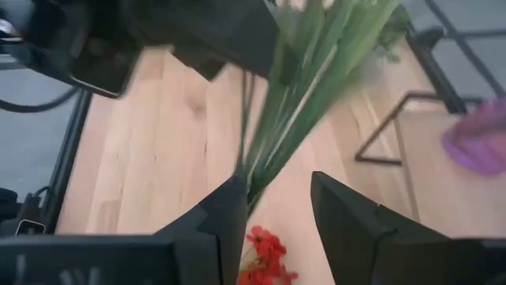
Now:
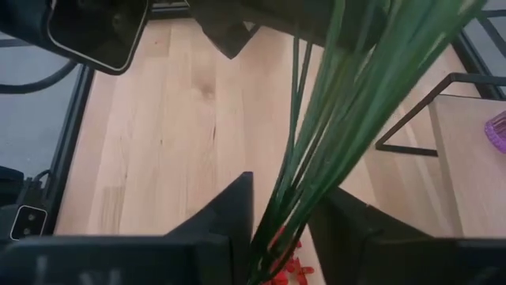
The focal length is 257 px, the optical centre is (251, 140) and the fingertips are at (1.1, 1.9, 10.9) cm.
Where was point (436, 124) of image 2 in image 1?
[399, 136]
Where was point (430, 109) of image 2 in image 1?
[395, 123]
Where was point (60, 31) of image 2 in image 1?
[77, 70]
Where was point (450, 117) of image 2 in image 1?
[411, 131]
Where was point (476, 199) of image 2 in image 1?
[435, 203]
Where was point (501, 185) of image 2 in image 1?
[457, 190]
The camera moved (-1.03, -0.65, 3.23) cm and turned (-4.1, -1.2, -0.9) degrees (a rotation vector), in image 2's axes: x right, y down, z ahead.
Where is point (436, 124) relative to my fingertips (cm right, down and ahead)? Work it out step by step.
Same point in image 1: (399, 136)
Lens distortion: small
Without the rotation = (399, 136) rotated by (4.1, 1.2, 0.9) degrees = (407, 120)
Shift in x = 407 - 436 = -29 px
Pixels from centre = 407 - 251 = 156 px
Depth = (focal length · move right - pixels from centre · move ahead) / shift = (257 · (-1.03) - 156 · 3.23) / (-29) = (-264.71 - 503.88) / (-29) = -768.59 / (-29) = 26.5 cm
Right of the camera = (x - centre x) · depth / focal length = (436 - 251) · 26.5 / 257 = 19.1 cm
Down from the camera = (y - centre y) · depth / focal length = (124 - 140) · 26.5 / 257 = -1.6 cm
Offset = (right, down, depth) - fingertips = (19.1, -1.6, 26.5) - (1.1, 1.9, 10.9) = (18.0, -3.5, 15.6) cm
Between the fingers? no
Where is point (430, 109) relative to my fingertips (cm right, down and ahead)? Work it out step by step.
Same point in image 1: (395, 123)
Lens distortion: small
Without the rotation = (395, 123) rotated by (4.1, 1.2, 0.9) degrees = (404, 106)
Shift in x = 404 - 430 = -26 px
Pixels from centre = 404 - 251 = 153 px
Depth = (focal length · move right - pixels from centre · move ahead) / shift = (257 · (-1.03) - 153 · 3.23) / (-26) = (-264.71 - 494.19) / (-26) = -758.9 / (-26) = 29.2 cm
Right of the camera ≈ 20.5 cm
Down from the camera ≈ -3.6 cm
Offset = (right, down, depth) - fingertips = (20.5, -3.6, 29.2) - (1.1, 1.9, 10.9) = (19.4, -5.5, 18.3) cm
Between the fingers? no
